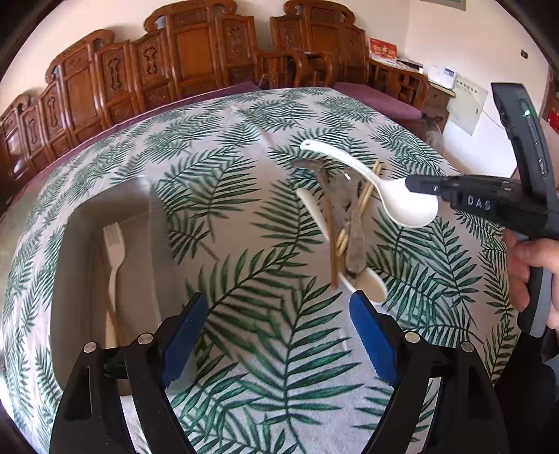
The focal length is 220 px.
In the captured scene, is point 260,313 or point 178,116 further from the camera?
point 178,116

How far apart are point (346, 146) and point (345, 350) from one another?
30.5cm

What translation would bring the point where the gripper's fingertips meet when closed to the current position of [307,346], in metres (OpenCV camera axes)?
(0.022, 0.049, 0.018)

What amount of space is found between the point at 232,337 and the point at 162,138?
40.5 cm

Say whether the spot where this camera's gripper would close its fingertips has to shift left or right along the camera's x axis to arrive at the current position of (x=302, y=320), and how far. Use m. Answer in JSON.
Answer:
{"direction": "right", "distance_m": 0.019}

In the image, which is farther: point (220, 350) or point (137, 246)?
point (137, 246)

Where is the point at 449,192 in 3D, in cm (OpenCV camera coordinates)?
(13.7, -3.6, 13.0)

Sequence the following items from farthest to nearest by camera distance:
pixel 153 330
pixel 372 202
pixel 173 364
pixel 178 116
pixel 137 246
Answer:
1. pixel 178 116
2. pixel 372 202
3. pixel 137 246
4. pixel 153 330
5. pixel 173 364

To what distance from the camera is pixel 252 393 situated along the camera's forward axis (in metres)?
0.126

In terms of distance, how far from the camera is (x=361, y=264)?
180 mm

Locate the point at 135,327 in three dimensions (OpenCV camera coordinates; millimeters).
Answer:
(-128, 80, 148)

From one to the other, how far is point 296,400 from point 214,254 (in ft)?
0.483

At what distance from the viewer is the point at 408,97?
0.926m

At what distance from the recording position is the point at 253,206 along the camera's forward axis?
236 mm

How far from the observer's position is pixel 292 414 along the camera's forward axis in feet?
0.380

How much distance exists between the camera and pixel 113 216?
0.666 ft

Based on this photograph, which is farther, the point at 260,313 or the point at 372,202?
the point at 372,202

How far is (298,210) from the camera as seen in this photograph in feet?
0.764

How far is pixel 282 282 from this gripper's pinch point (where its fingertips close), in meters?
0.052

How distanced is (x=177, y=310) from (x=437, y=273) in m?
0.254

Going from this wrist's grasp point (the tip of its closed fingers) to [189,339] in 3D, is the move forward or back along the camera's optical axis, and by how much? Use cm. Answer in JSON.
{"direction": "back", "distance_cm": 4.3}

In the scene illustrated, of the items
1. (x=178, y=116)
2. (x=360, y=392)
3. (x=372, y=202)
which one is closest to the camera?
(x=360, y=392)

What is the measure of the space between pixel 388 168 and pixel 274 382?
0.320 metres

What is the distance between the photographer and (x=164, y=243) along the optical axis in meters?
0.183

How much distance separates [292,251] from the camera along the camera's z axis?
0.201m

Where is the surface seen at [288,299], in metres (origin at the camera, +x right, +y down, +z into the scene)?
(0.007, 0.051, 0.173)

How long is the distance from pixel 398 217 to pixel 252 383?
0.198m
